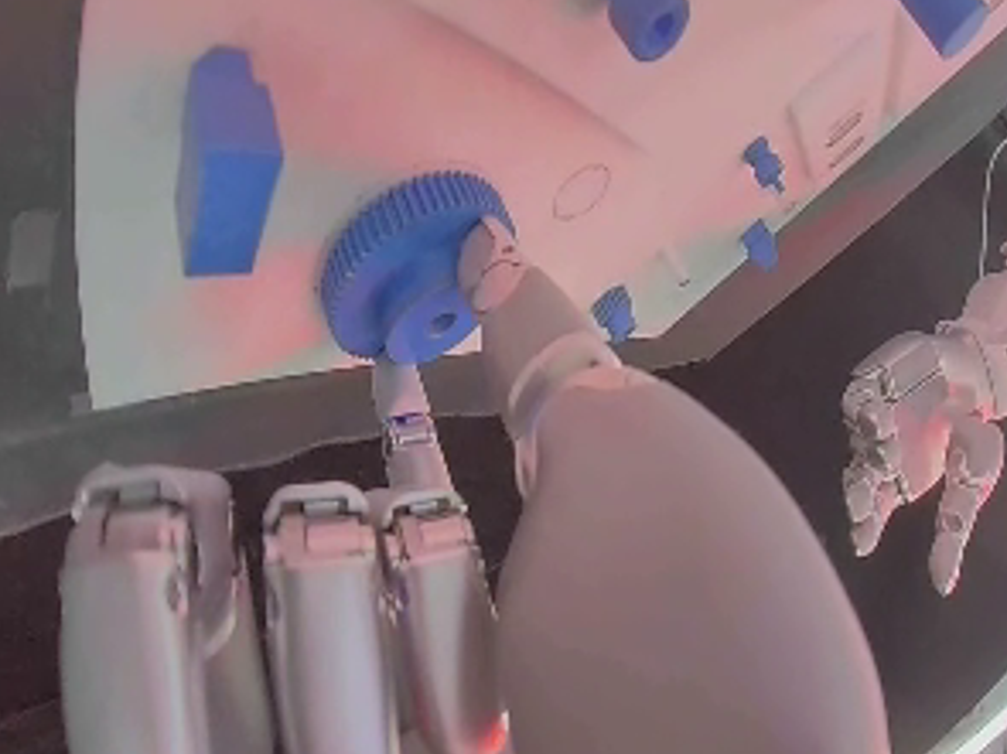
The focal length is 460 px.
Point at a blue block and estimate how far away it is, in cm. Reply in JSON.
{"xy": [230, 165], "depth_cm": 5.4}
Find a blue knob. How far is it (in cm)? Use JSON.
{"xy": [646, 8], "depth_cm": 6.5}
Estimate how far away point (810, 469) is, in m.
0.916
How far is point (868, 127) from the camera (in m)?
0.203
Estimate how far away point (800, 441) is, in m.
0.916
